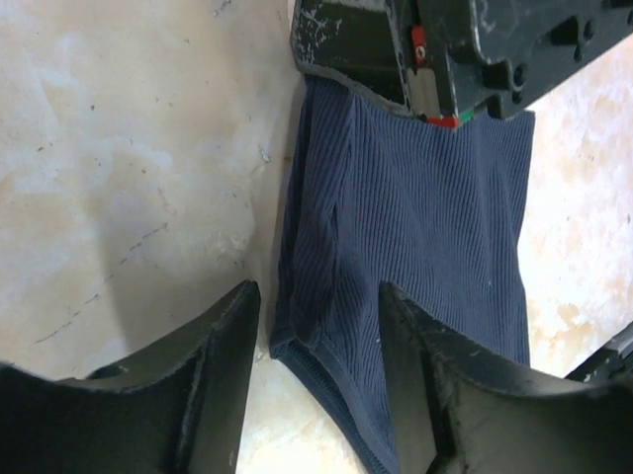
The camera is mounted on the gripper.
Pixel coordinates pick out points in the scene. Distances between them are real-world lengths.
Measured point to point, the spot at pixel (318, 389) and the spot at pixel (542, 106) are 8.3 in apart.
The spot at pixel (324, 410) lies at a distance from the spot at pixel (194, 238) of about 3.6 in.
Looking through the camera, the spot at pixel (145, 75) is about 5.1 in away.
